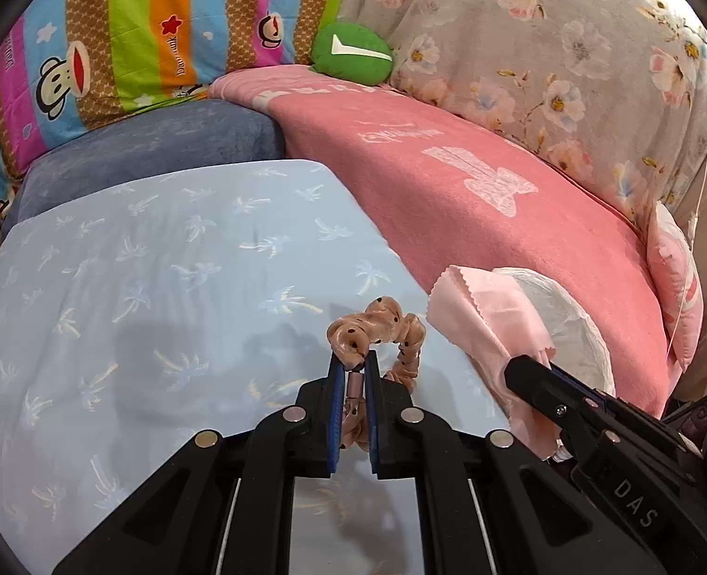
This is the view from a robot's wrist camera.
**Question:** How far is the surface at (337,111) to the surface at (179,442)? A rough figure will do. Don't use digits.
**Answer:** Twenty-six inches.

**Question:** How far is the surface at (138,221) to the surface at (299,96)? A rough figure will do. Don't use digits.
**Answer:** Twenty-two inches.

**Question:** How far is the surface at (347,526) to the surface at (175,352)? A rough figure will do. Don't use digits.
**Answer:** Eight inches.

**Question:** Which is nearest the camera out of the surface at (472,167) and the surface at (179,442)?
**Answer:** The surface at (179,442).

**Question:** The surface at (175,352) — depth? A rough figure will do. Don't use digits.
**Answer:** Eight inches.

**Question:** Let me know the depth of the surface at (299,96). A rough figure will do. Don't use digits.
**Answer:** Twenty-five inches.

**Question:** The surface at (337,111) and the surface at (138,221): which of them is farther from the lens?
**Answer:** The surface at (337,111).

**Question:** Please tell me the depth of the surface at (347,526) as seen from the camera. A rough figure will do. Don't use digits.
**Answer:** Six inches.

